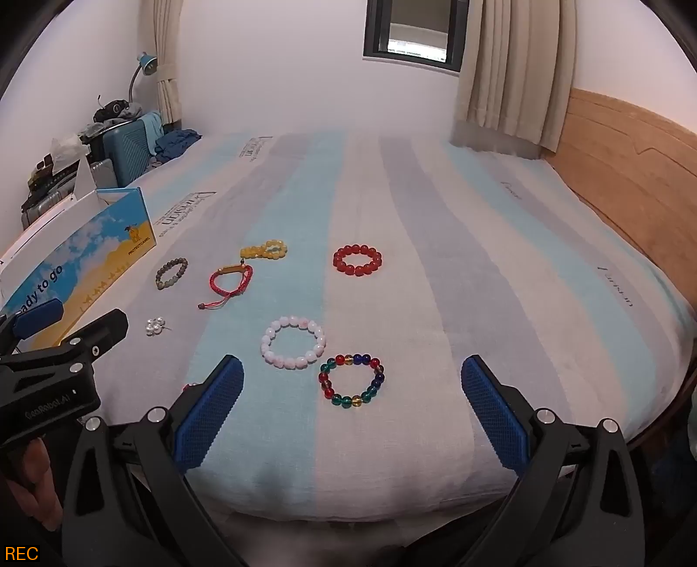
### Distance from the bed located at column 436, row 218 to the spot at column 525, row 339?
34.2 cm

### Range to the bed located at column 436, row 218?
56.3 cm

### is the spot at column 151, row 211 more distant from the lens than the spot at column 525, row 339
yep

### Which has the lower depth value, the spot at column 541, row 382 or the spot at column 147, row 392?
the spot at column 147, row 392

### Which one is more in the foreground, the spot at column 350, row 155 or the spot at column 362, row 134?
the spot at column 350, row 155

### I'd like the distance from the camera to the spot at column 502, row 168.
100.2 cm

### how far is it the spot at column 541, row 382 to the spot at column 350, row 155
92.3 cm

